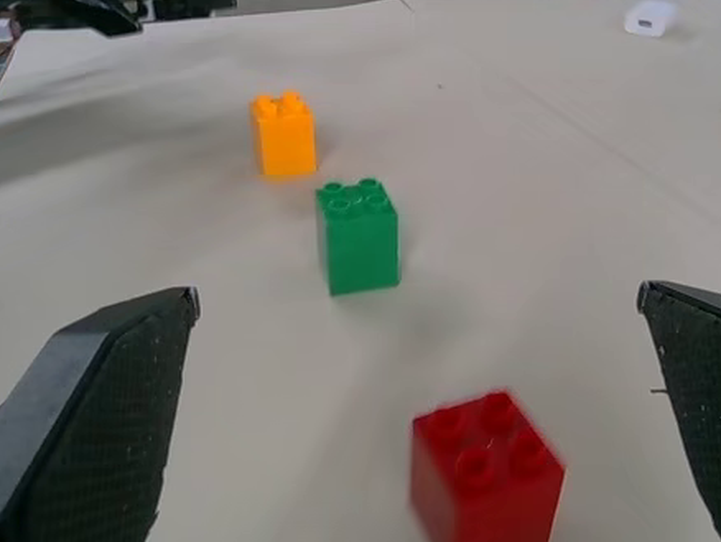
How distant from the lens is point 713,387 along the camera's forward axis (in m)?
0.082

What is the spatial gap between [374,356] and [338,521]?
0.073 m

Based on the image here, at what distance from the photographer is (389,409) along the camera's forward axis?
23.1 centimetres

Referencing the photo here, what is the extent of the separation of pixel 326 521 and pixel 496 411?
61mm

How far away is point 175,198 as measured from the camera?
14.52 inches

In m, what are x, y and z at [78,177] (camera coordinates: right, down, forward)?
(-0.167, -0.056, 0.393)

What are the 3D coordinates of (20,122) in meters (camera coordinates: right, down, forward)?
(-0.236, -0.103, 0.461)

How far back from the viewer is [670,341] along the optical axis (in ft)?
0.307

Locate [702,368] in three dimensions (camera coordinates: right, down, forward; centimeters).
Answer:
(4.5, 1.3, 8.5)

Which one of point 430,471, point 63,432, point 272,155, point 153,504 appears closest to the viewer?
point 63,432

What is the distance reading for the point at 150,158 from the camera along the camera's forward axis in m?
0.408

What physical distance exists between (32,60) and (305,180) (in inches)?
14.18

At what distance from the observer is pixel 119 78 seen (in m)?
0.535

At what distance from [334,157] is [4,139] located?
0.224 m

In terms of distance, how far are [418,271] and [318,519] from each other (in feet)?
0.439

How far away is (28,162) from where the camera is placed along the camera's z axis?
1.350 feet

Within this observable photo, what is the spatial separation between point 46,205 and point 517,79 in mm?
356

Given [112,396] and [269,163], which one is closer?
[112,396]

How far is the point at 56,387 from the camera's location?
0.070 meters

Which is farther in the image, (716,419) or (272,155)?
(272,155)

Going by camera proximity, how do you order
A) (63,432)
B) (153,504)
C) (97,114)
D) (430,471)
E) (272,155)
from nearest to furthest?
(63,432) → (153,504) → (430,471) → (272,155) → (97,114)

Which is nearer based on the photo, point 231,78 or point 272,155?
point 272,155

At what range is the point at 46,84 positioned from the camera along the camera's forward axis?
52.9cm
